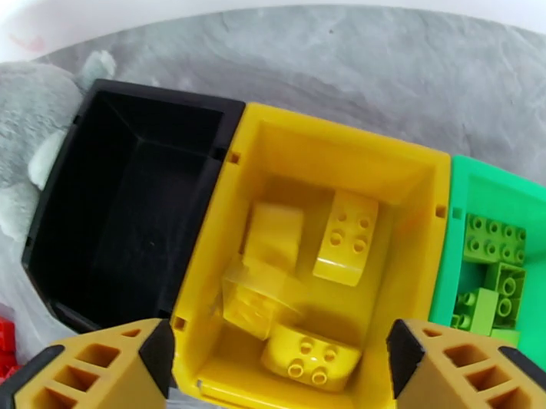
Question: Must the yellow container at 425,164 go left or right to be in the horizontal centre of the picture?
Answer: left

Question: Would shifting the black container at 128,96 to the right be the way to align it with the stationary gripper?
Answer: yes

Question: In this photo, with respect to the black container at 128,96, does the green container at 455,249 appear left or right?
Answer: right

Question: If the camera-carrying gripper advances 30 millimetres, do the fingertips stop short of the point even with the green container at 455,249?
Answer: yes

